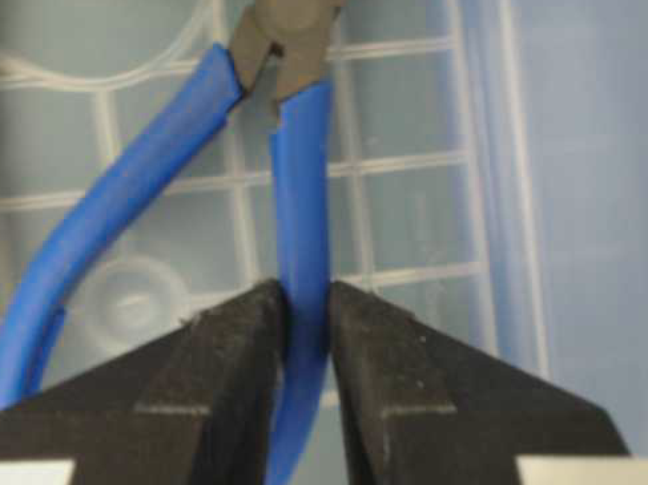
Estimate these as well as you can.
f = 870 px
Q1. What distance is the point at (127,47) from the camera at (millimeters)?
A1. 188 millimeters.

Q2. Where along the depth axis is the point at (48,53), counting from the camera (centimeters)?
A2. 18.7 centimeters.

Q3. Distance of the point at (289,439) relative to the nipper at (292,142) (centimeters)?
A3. 5.1 centimeters.

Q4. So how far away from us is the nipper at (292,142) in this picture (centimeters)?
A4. 13.9 centimeters.

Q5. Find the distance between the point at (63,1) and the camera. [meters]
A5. 0.187 meters.

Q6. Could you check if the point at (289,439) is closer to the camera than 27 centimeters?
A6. Yes.

